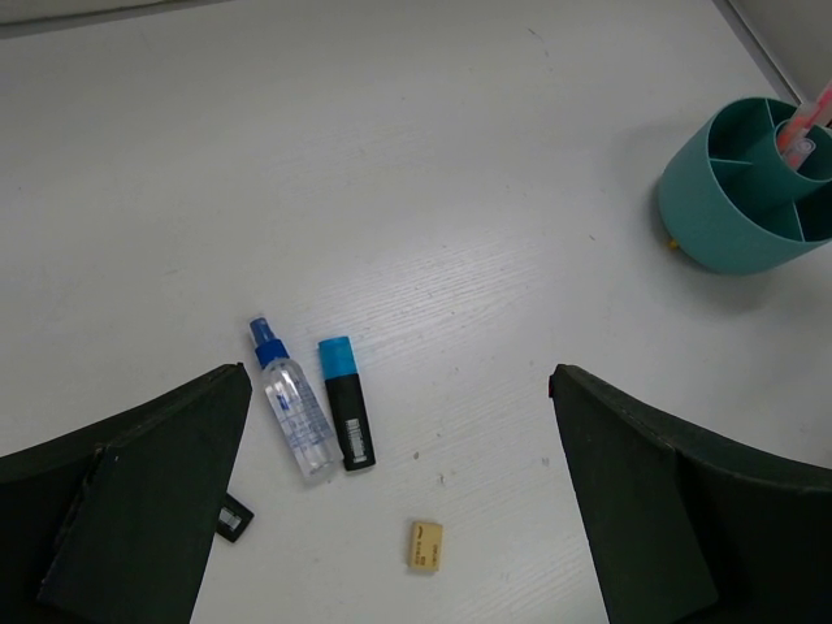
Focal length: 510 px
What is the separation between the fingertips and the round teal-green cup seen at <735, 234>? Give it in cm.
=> 41.2
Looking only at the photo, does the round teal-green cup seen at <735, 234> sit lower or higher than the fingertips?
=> higher
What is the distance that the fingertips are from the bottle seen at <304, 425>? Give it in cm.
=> 25.7
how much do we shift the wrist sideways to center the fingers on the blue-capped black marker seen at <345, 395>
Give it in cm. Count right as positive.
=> -5.2
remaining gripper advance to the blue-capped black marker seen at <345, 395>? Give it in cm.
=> 12.4
